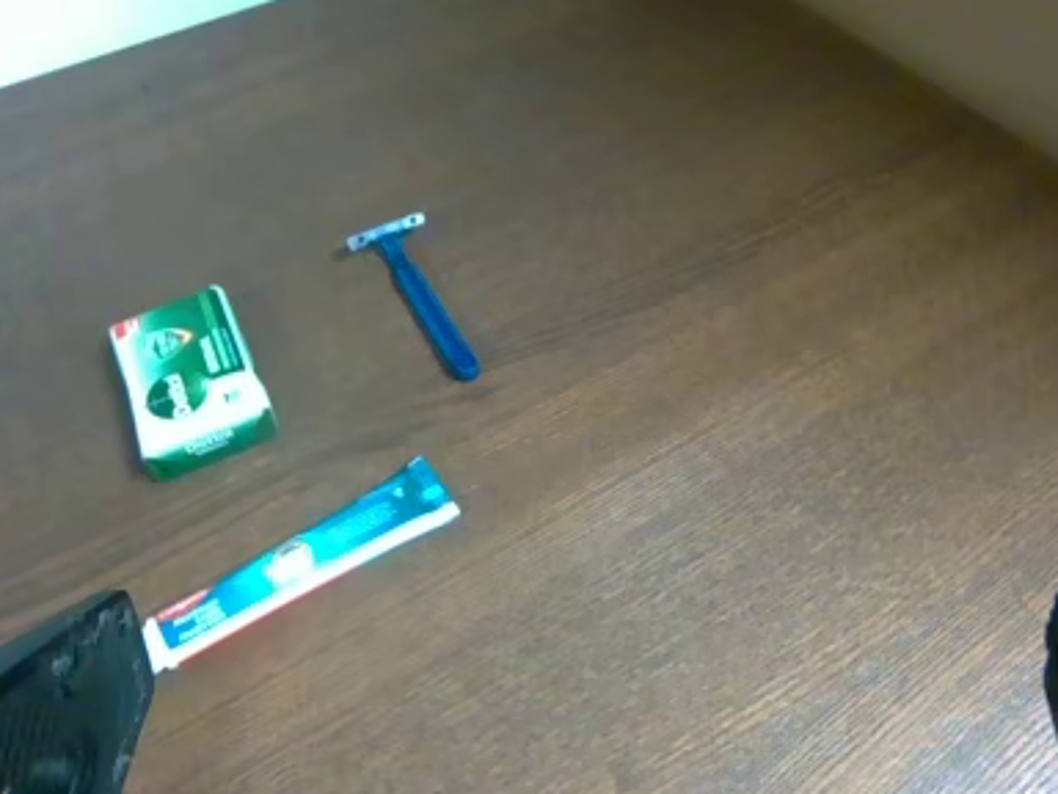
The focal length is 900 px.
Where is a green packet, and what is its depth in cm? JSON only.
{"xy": [199, 401], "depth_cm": 40.2}
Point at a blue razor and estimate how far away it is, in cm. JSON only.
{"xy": [381, 235], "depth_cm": 50.0}
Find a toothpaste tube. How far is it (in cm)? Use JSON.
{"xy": [406, 508], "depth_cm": 38.4}
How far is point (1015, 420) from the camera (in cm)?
42.0
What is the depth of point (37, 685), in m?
0.077
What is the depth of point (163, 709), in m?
0.339
